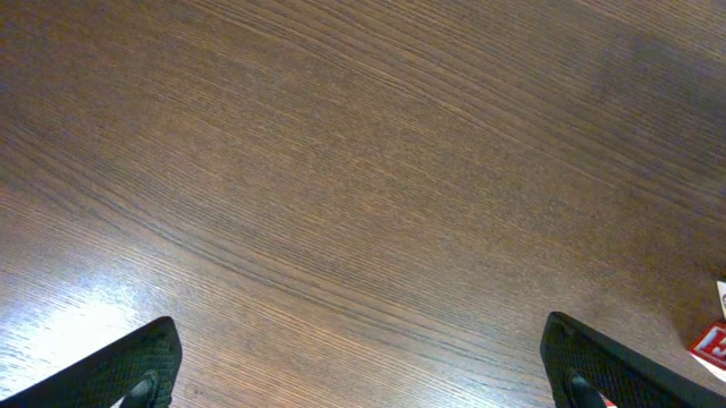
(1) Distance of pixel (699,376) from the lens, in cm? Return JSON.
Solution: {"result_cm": 26.6}
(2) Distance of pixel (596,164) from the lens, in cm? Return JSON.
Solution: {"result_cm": 25.6}
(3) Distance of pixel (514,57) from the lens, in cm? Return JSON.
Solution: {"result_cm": 25.2}
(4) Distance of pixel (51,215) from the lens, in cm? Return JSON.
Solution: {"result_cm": 26.2}
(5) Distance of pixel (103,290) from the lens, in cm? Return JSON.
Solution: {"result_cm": 26.5}
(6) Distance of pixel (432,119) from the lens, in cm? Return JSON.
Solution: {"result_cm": 25.5}
